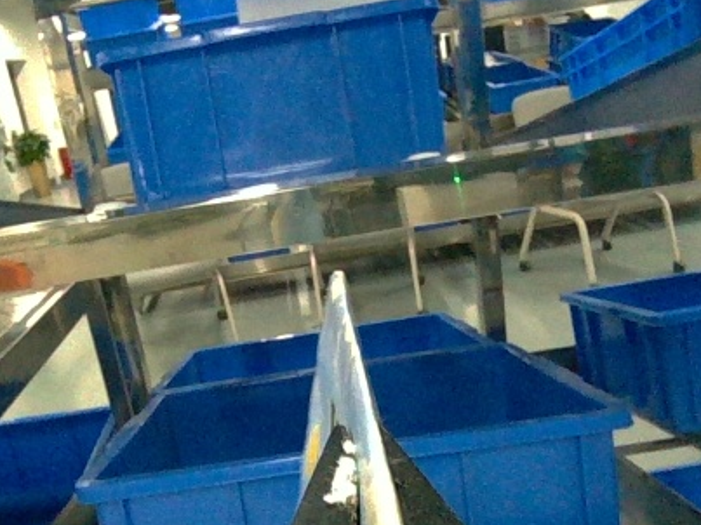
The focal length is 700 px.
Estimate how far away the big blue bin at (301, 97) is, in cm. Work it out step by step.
Physical size: about 32.7 cm
Edge pixels: (120, 128), (435, 75)
Apparent size = sqrt((435 - 120)^2 + (128 - 75)^2) = 319 px
Distance = focal length * physical size / apparent size = 700 * 32.7 / 319 = 71.8 cm
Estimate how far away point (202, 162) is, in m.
0.733
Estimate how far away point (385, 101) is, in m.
0.715
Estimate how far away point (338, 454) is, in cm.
8.7
